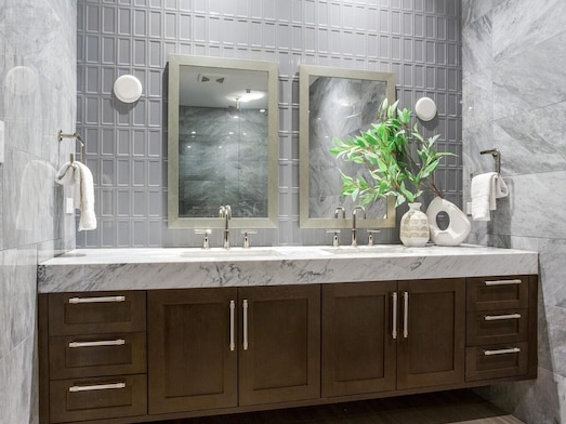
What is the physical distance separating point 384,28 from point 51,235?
89.8 inches

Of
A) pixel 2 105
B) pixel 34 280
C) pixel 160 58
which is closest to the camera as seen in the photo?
pixel 2 105

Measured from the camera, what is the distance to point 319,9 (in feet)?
9.08

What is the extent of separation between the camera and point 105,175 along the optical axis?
2501 millimetres

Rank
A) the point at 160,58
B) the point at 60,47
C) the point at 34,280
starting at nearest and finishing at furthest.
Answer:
the point at 34,280 → the point at 60,47 → the point at 160,58

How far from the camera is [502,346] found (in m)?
2.35

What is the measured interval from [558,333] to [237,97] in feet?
6.93

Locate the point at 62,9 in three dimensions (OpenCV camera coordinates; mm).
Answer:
(-1044, -961, 2144)

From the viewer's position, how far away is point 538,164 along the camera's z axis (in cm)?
235

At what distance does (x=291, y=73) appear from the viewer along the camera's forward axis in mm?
2736

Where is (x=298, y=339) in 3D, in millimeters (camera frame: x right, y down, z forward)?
(70, 577, 2084)

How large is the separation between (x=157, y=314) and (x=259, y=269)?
1.52 feet

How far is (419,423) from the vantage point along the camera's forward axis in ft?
7.93

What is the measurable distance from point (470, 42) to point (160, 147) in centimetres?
209

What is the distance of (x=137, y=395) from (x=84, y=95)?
5.16 feet

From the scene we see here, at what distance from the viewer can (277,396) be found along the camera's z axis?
207 centimetres

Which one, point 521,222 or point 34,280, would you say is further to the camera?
point 521,222

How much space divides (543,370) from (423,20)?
7.28 feet

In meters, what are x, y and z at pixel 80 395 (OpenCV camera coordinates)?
(-0.82, 0.74, 1.88)

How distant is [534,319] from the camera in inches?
93.4

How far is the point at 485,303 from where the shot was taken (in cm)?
231

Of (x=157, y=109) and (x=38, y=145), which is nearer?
(x=38, y=145)
